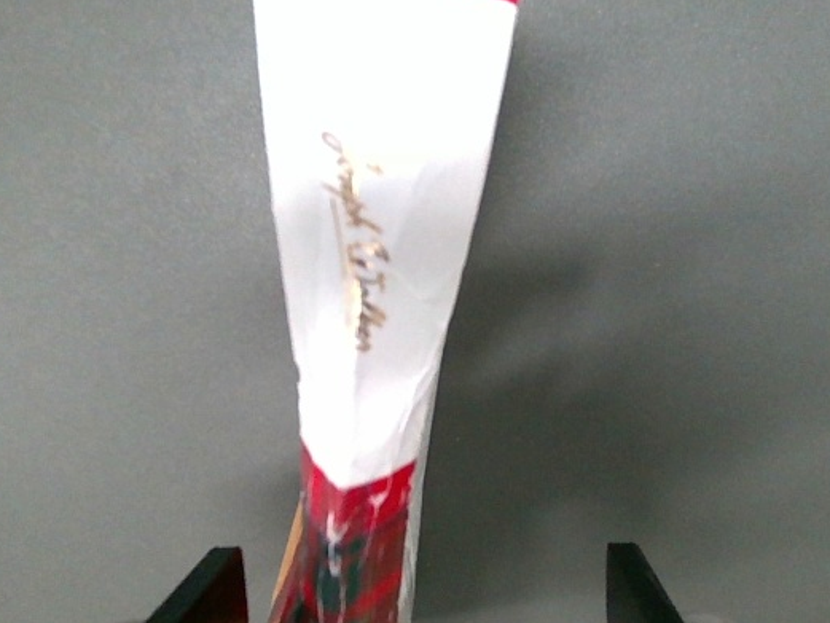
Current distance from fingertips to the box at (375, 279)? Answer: 3.7 inches.
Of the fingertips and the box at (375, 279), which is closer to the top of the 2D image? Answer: The box at (375, 279).
